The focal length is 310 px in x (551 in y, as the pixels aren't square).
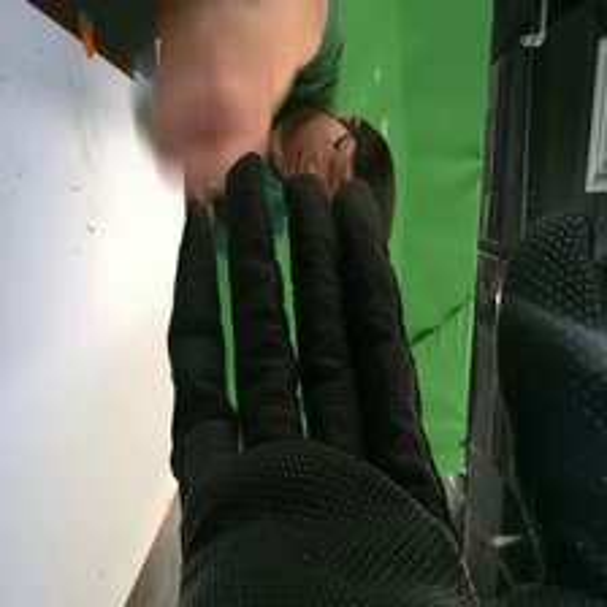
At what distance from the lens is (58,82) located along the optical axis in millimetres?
223

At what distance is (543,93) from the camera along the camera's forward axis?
8.971 feet

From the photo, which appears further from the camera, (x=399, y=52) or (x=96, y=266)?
(x=399, y=52)

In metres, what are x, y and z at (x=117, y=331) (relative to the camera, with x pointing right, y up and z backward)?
(-0.184, -0.017, -0.297)

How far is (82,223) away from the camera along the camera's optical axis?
24.9 centimetres

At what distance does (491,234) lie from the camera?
3162 millimetres

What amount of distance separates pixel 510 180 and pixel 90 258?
376.6 centimetres

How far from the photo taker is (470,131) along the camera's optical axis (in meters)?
1.579

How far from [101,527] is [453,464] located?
5.571ft

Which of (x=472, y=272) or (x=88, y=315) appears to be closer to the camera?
(x=88, y=315)

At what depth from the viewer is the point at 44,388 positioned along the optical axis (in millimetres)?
211

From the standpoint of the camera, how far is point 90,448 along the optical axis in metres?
0.257

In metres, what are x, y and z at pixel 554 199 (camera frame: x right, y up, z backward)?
(2.279, 0.530, -2.790)

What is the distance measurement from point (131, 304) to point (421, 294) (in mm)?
1512

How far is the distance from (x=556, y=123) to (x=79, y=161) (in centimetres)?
347.9

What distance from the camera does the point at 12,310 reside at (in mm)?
188

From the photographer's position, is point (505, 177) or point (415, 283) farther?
point (505, 177)

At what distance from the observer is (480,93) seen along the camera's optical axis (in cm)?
155.2

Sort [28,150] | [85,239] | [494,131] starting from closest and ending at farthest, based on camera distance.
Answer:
1. [28,150]
2. [85,239]
3. [494,131]

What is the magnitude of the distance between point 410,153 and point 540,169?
7.089 feet

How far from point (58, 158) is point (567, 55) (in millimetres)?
3386

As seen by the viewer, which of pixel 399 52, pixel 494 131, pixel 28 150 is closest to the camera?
pixel 28 150

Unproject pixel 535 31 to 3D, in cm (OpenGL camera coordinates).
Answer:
(194.3, 129.2, -257.6)
